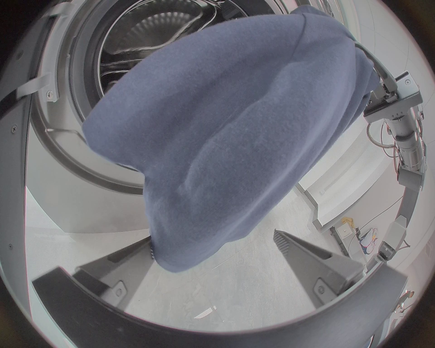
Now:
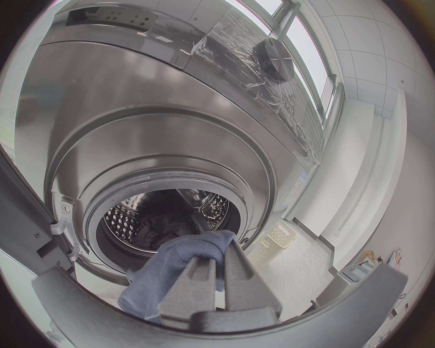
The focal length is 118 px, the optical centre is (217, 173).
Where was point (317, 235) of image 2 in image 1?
[304, 189]
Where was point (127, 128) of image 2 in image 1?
out of view
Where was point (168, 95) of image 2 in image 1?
out of view
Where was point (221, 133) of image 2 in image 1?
out of view
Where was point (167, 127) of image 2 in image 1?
out of view
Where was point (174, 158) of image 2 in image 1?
out of view
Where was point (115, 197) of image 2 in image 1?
moved
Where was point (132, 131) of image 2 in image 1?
out of view
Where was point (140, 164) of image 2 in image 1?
out of view
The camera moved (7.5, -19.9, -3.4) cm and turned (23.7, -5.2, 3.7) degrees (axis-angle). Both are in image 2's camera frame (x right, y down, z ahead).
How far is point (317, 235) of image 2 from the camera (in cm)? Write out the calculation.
Same point in image 1: (304, 189)
Lens distortion: too large to triangulate
Estimated depth ≈ 154.9 cm
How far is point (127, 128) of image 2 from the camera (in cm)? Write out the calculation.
Same point in image 1: out of view, so can't triangulate
Estimated depth ≈ 9.1 cm
